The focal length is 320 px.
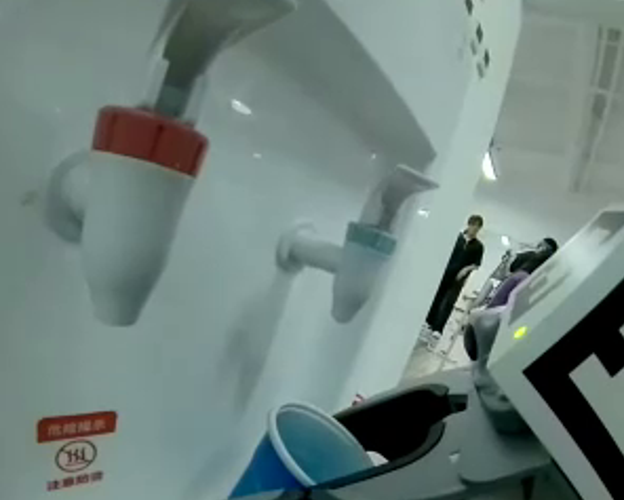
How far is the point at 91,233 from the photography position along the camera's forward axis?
60 mm

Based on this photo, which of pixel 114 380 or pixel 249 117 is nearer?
pixel 114 380

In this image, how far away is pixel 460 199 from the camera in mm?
1211

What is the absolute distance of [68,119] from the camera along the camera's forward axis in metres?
0.083

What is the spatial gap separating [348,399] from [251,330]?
11.3 cm

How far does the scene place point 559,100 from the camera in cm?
337.8

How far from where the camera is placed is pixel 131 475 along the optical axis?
0.118 metres

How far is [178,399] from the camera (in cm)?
13.5

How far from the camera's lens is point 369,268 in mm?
146

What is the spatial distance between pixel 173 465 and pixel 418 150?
0.773 ft

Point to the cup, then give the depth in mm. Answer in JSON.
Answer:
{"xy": [302, 450], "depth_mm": 162}

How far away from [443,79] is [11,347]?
0.241 m

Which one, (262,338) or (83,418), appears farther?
(262,338)

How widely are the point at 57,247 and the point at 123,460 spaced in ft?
0.344

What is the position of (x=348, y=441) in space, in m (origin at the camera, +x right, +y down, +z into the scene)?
(0.023, 0.113, 0.165)

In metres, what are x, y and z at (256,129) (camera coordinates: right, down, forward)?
(-0.023, -0.052, 0.138)

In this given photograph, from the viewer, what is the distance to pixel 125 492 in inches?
4.55

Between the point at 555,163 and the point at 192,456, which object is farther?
the point at 555,163
